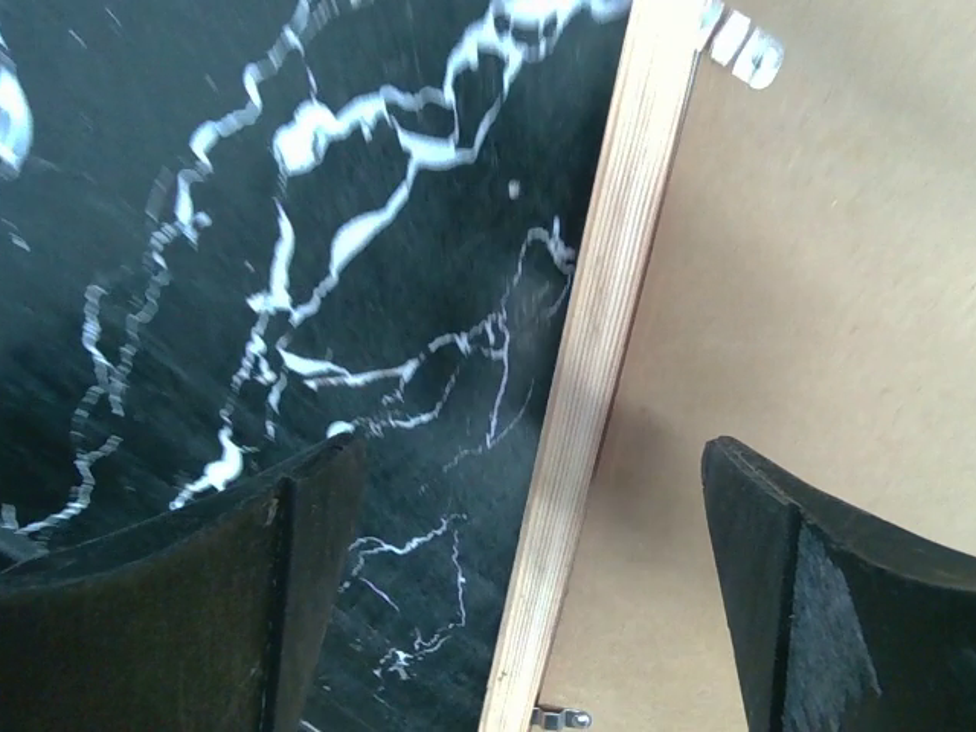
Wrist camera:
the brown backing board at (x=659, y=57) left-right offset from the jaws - 3.0 centimeters right
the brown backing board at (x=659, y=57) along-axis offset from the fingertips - 6.3 centimeters
